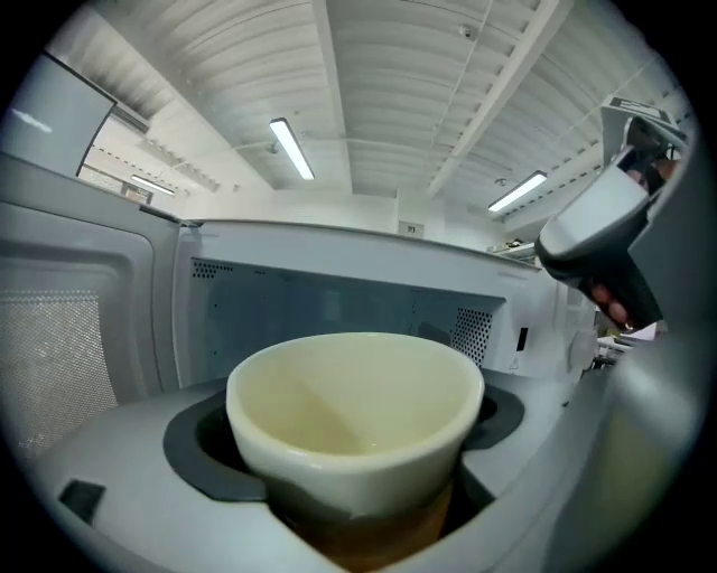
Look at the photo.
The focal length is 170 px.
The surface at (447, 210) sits 3.01 metres from the camera.
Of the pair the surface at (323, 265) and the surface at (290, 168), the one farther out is the surface at (290, 168).
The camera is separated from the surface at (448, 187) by 2.69 metres.
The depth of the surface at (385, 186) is 3.09 metres.
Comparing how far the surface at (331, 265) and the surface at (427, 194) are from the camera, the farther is the surface at (427, 194).
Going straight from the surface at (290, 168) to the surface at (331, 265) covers 3.56 metres.
